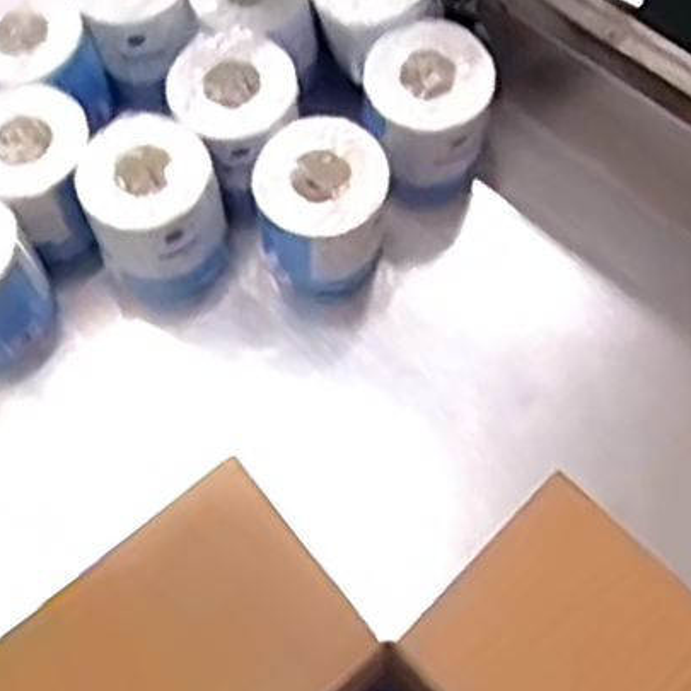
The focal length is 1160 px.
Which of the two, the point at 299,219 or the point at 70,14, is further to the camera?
the point at 70,14

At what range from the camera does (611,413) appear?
91.3cm

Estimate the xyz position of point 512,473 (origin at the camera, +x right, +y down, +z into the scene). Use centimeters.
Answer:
(12.9, 9.9, 90.8)

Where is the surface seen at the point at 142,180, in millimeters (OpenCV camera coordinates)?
(-150, -122, 850)

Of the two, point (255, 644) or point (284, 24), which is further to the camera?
point (284, 24)

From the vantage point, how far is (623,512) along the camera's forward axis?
93.6cm

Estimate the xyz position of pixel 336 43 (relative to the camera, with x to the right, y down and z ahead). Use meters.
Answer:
(-0.007, -0.246, 0.933)

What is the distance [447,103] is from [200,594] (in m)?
0.414

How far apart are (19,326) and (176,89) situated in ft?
0.712

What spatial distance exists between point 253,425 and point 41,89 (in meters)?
0.311

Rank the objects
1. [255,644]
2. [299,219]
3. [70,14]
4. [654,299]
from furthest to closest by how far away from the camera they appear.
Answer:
[654,299] → [70,14] → [299,219] → [255,644]

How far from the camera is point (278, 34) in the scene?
894mm

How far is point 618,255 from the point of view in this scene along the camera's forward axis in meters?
0.987

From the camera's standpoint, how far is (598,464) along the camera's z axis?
36.27 inches

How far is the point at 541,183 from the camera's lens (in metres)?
0.992

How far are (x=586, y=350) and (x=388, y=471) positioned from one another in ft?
0.596

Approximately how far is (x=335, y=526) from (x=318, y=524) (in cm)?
1.4

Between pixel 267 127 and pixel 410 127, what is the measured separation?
11.1 centimetres

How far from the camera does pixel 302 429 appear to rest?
0.933 m

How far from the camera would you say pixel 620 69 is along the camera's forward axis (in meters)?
0.843

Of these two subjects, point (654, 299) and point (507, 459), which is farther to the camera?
point (654, 299)

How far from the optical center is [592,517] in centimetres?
48.6

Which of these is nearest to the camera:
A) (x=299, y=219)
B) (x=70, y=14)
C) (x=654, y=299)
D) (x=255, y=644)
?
(x=255, y=644)
